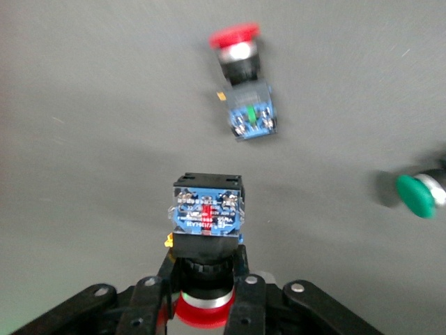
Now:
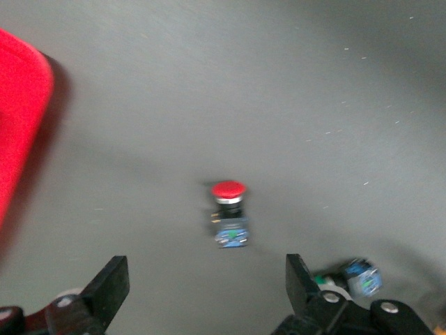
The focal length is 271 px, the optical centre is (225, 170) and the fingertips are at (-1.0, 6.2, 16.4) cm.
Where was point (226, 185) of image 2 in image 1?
[230, 30]
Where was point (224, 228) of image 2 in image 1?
[237, 106]
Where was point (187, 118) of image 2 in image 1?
out of view
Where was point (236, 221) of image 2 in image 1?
[253, 91]
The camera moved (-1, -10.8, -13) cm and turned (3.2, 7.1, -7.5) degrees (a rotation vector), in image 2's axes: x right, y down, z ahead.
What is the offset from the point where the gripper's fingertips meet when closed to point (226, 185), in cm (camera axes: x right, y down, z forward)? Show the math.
Same point in image 1: (230, 30)
Lens distortion: small
With the camera's turn undone = (230, 30) rotated by (-3.2, -7.1, 7.5) degrees = (214, 48)
Shift in y = 48 - 185 = -137 px
Pixels from centre = 48 - 170 = -122 px
Depth = (focal length * move down - pixels from centre * move ahead) / shift = (271 * (-10.8) - (-122) * (-13)) / (-137) = (-2926.8 - 1586) / (-137) = -4512.8 / (-137) = 32.9 cm
Right of the camera = (x - centre x) * depth / focal length = (226 - 225) * 32.9 / 271 = 0.1 cm
Down from the camera = (y - centre y) * depth / focal length = (185 - 170) * 32.9 / 271 = 1.8 cm
From the fingertips = (right, down, depth) - fingertips = (0.1, 1.8, 32.9) - (-1.0, 6.2, 16.4) = (1.1, -4.4, 16.5) cm
If I closed now, would that point be between the fingertips? no
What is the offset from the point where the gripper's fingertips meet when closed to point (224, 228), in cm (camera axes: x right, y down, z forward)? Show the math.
Same point in image 1: (237, 106)
Lens distortion: small
With the camera's turn undone = (237, 106) rotated by (-3.2, -7.1, 7.5) degrees = (211, 122)
Shift in y = 122 - 228 = -106 px
Pixels from centre = 122 - 170 = -48 px
Depth = (focal length * move down - pixels from centre * move ahead) / shift = (271 * (-10.8) - (-48) * (-13)) / (-106) = (-2926.8 - 624) / (-106) = -3550.8 / (-106) = 33.5 cm
Right of the camera = (x - centre x) * depth / focal length = (224 - 225) * 33.5 / 271 = -0.1 cm
Down from the camera = (y - centre y) * depth / focal length = (228 - 170) * 33.5 / 271 = 7.2 cm
From the fingertips = (right, down, depth) - fingertips = (-0.1, 7.2, 33.5) - (-1.0, 6.2, 16.4) = (0.9, 1.0, 17.1) cm
If I closed now, would that point be between the fingertips? no
